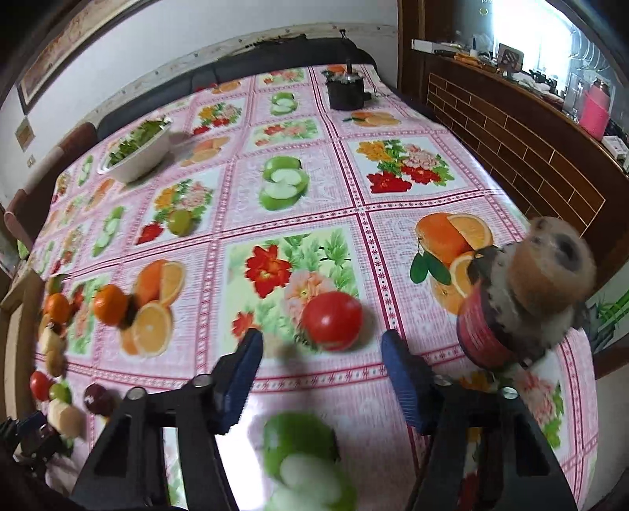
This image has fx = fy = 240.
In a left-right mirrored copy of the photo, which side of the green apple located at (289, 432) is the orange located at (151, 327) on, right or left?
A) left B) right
B
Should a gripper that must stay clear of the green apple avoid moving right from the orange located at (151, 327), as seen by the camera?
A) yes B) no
A
